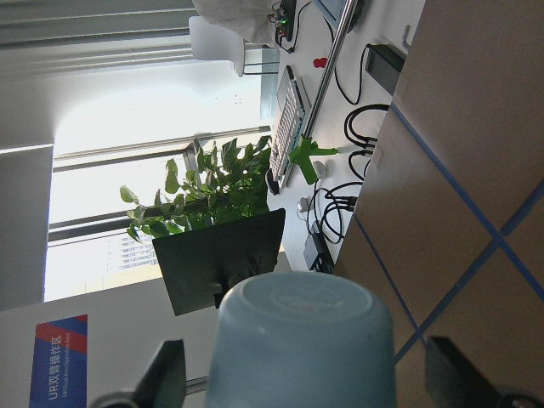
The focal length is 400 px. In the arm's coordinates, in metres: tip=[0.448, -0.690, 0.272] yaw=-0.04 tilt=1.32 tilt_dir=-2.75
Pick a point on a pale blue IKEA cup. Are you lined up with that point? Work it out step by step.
Pale blue IKEA cup: at (304, 337)
Going straight down, the gripper lands: right of the image
Gap right in the image: about 0.029 m (as if seen from straight overhead; perspective puts the point's pixel left of the landing spot)
Gap up in the image: about 0.041 m
Image right, in the arm's axes = (cos(yaw), sin(yaw)) = (cos(-0.04), sin(-0.04)) = (0.999, -0.040)
Image up, in the arm's axes = (-sin(yaw), cos(yaw)) = (0.040, 0.999)
Move = gap right * image right + gap up * image up = 0.029 * (0.999, -0.040) + 0.041 * (0.040, 0.999) = (0.031, 0.040) m
Goal = tip + move = (0.448, -0.690) + (0.031, 0.040) = (0.479, -0.650) m
Distance to move = sqrt(0.031^2 + 0.040^2) = 0.051 m
Lined up (within 0.02 m)? 0.051 >= 0.02, so no
